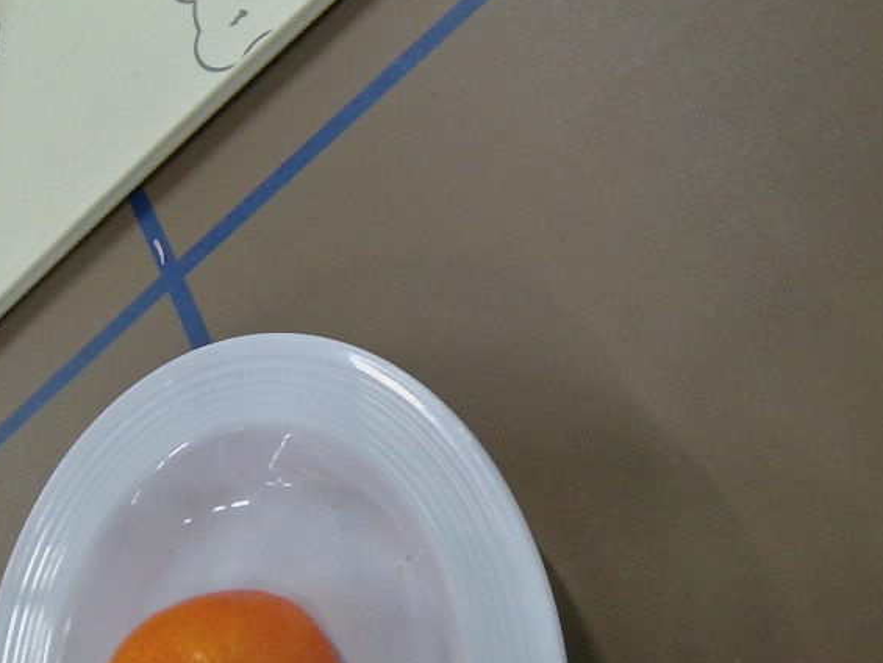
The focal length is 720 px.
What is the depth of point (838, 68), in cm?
22.8
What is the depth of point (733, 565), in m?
0.203
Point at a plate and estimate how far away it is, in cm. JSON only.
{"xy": [282, 463], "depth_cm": 24.9}
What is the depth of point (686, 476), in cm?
21.4
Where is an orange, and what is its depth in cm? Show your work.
Location: (228, 646)
Edges: (119, 647), (330, 647)
Apparent size = 330 − 119 = 211 px
Actual size ≈ 6.2 cm
Distance = focal length × actual size / apparent size = 720 × 6.2 / 211 = 21.2 cm
